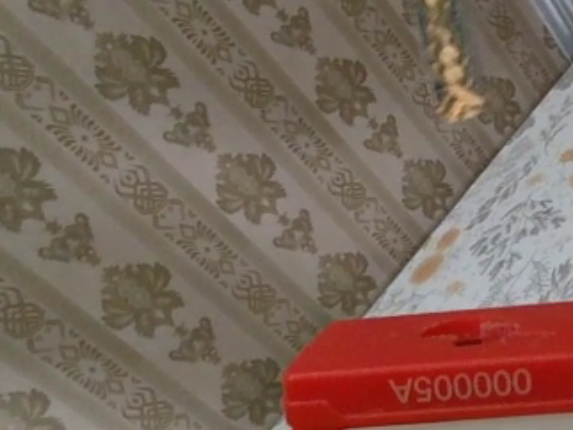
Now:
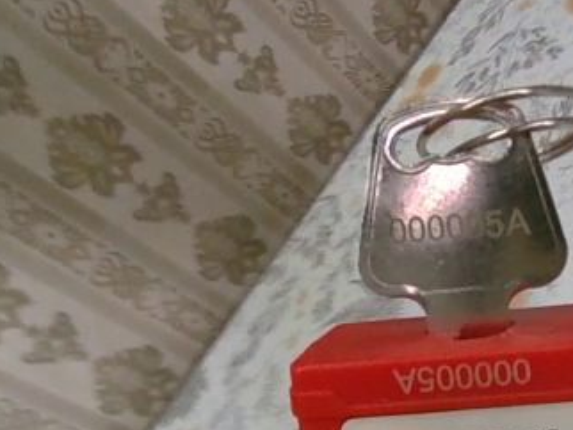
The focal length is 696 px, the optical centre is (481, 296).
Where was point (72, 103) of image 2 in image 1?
[128, 254]
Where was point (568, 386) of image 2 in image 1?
moved
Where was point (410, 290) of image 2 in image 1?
moved
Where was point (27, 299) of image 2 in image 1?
[62, 428]
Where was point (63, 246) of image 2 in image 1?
[101, 379]
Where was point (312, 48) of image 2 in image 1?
[345, 212]
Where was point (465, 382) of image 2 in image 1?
moved
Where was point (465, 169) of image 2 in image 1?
moved
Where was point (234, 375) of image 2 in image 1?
out of view
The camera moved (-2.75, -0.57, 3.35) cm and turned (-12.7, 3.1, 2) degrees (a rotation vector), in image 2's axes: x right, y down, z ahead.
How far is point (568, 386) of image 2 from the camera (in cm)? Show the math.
In image 1: it moved, so can't triangulate
Depth by eye ≈ 7.1 cm
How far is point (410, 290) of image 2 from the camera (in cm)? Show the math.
In image 1: it moved, so can't triangulate
Depth by eye ≈ 8.5 cm
